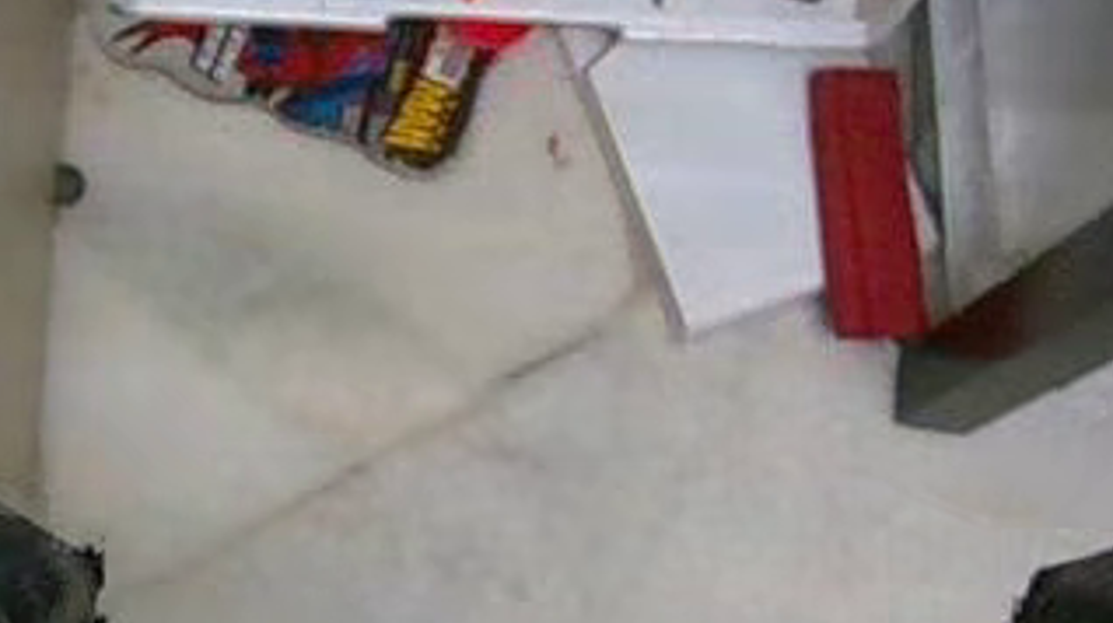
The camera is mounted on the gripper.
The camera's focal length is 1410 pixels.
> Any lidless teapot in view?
No
> Quick one: depth of the colourful wrapper @ (355, 78), in centimeters? Roughly is fine.
70
